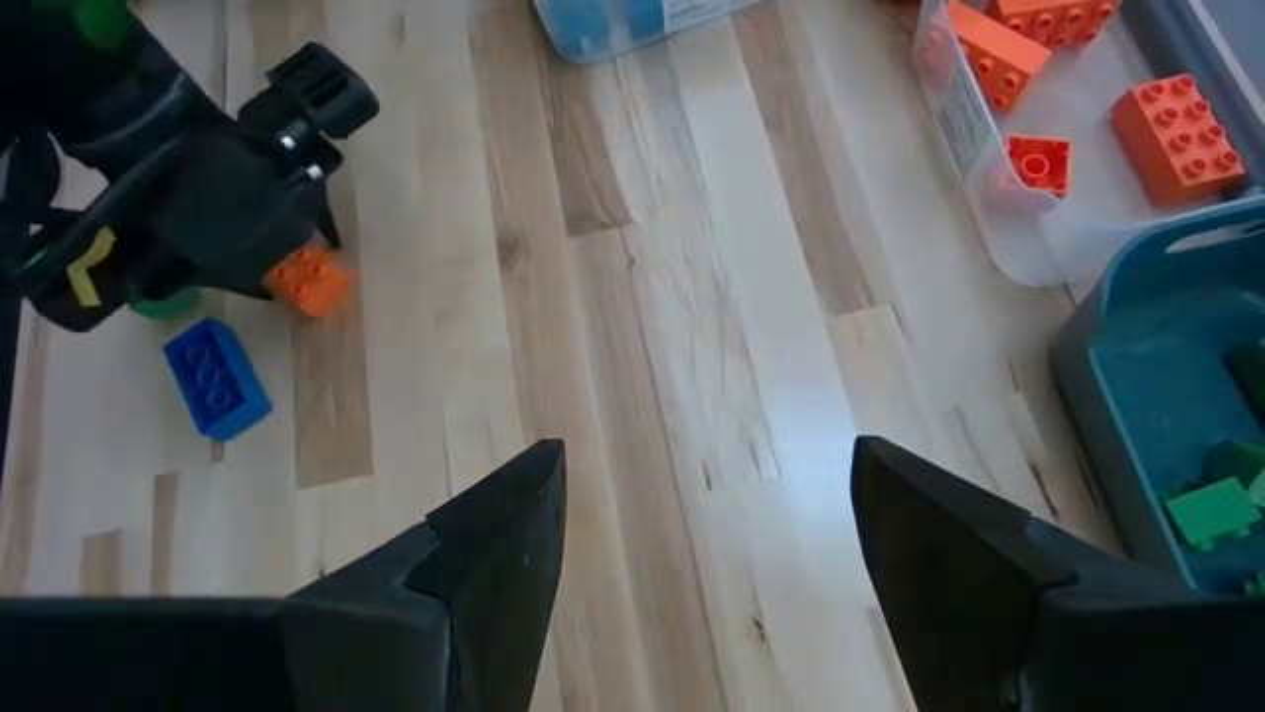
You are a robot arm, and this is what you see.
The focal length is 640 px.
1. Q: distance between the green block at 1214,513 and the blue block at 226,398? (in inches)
19.3 inches.
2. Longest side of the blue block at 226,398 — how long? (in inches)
2.6 inches.
